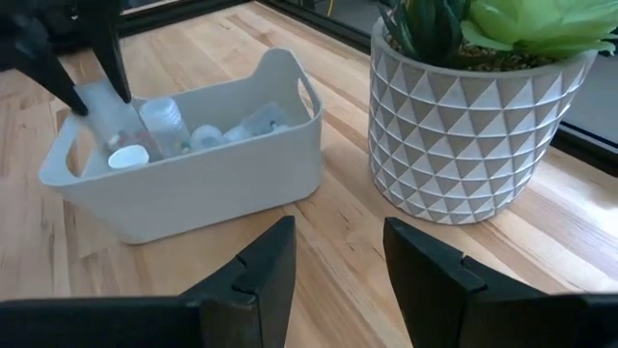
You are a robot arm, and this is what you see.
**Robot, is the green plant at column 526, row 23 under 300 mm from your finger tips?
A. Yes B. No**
A

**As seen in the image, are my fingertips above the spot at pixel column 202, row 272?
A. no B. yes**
B

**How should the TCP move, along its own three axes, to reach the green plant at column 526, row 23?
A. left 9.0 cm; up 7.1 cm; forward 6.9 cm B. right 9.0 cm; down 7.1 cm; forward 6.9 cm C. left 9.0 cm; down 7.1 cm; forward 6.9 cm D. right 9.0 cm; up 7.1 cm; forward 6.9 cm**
D

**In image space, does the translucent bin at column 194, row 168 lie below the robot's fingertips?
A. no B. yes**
A

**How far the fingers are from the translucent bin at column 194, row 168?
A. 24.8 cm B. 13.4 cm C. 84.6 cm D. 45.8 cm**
B

